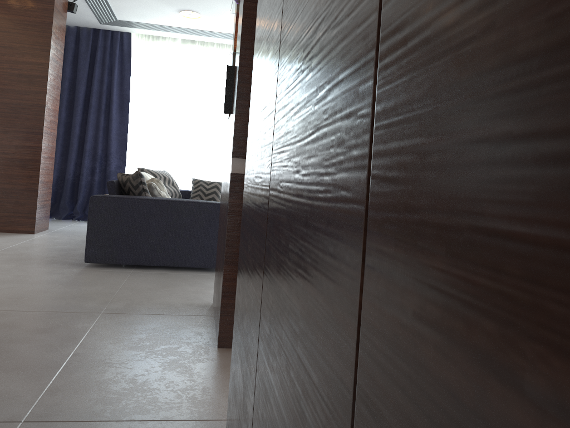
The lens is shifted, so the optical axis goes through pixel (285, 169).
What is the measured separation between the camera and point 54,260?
140 inches

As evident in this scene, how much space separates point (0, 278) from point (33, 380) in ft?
5.23

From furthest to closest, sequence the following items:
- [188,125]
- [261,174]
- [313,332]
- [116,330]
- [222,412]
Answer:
[188,125]
[116,330]
[222,412]
[261,174]
[313,332]

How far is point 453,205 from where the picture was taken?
23 cm

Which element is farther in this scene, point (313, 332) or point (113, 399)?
point (113, 399)

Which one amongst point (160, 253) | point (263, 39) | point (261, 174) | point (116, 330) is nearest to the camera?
point (261, 174)

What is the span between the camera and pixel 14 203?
484 centimetres

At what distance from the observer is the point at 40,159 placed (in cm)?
489

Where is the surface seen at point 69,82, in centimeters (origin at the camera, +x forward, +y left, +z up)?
(650, 285, 116)

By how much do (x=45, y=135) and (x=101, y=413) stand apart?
13.8 feet

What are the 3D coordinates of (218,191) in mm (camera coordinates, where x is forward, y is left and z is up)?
(6107, 826, -265)

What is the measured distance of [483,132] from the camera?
0.69 feet

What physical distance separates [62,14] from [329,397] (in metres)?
5.68

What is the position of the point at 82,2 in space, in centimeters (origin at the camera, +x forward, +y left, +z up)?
(555, 229, 189)

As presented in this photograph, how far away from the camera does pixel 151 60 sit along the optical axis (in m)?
6.79

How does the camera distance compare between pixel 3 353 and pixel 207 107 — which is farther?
pixel 207 107

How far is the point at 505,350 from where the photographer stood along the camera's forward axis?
18cm

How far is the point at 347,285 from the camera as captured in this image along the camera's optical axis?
38 cm

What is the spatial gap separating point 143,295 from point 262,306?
2099mm

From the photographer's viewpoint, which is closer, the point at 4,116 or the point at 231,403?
the point at 231,403

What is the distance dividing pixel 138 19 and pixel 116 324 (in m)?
4.70

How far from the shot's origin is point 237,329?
1.20 metres

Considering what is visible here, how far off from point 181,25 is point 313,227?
20.0 ft
